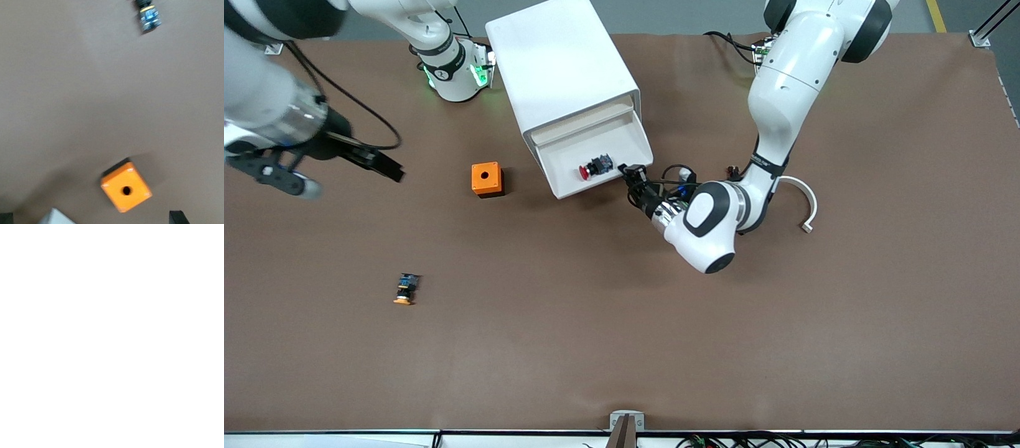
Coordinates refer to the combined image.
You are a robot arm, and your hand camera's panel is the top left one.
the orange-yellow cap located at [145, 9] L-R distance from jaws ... right: 8 centimetres
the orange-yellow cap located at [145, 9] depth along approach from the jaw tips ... 35 centimetres
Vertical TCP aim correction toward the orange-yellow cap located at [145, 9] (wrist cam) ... up
